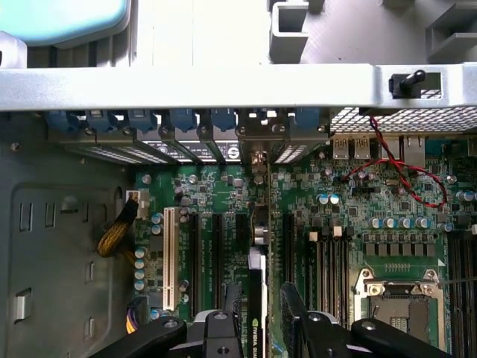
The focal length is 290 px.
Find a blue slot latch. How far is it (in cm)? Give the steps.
Pixel: (182, 120)
Opposite edges: (171, 121), (196, 118)
Span in the image = √((196 − 171)² + (121 − 118)²) = 25 px
Actual span ≈ 1.2 cm
Distance = focal length × actual span ÷ span in the image = 290 × 1.2 ÷ 25 = 13.9 cm
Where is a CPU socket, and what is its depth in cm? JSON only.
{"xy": [395, 299], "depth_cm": 25.1}
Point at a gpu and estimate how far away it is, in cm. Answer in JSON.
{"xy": [257, 299], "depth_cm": 18.4}
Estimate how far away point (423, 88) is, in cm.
11.2
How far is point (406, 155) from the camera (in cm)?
23.0
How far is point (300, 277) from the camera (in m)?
0.256
